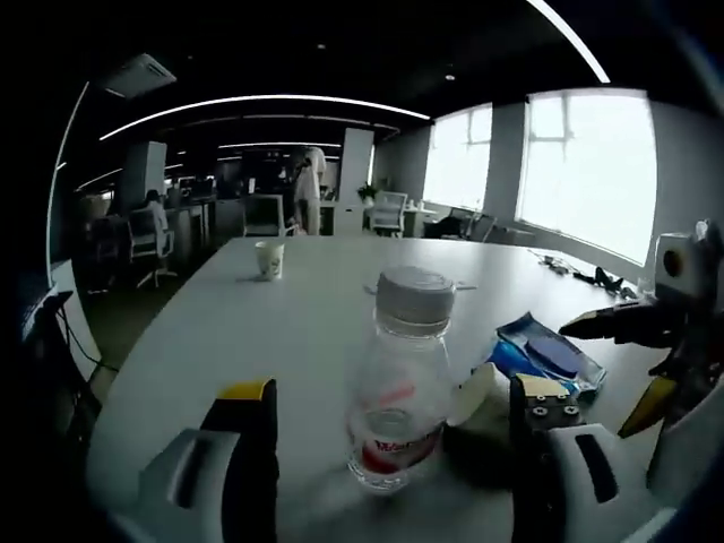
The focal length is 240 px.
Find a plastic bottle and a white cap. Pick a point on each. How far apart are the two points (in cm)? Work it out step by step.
Plastic bottle: at (401, 385), depth ≈ 9.5 cm
White cap: at (415, 296), depth ≈ 8.4 cm
Offset across the image ≈ 3.9 cm
Depth offset = 9.5 − 8.4 = 1.1 cm
Distance = √(offset across the image² + depth offset²) = √(3.9² + 1.1²) = 4.1 cm
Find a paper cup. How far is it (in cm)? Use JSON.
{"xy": [269, 251], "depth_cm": 48.2}
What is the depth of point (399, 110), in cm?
354.8
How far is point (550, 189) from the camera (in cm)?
210.6
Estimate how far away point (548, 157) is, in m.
2.043
